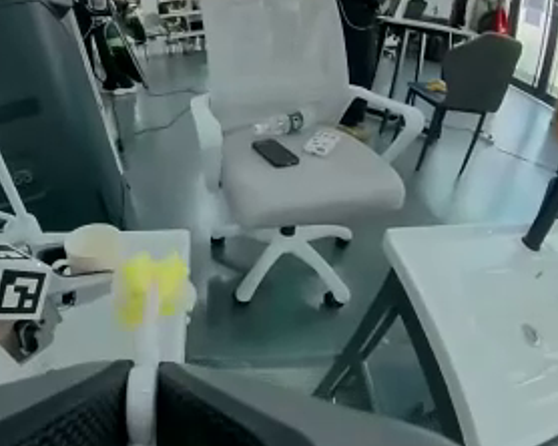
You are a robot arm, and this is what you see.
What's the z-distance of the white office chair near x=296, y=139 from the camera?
36 inches.
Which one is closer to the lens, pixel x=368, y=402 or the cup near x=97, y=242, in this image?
The cup near x=97, y=242.
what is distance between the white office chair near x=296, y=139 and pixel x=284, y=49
11 inches.
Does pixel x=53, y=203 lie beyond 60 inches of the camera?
No.
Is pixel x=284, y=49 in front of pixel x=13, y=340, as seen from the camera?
No.
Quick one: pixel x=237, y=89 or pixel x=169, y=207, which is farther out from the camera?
Pixel x=169, y=207.
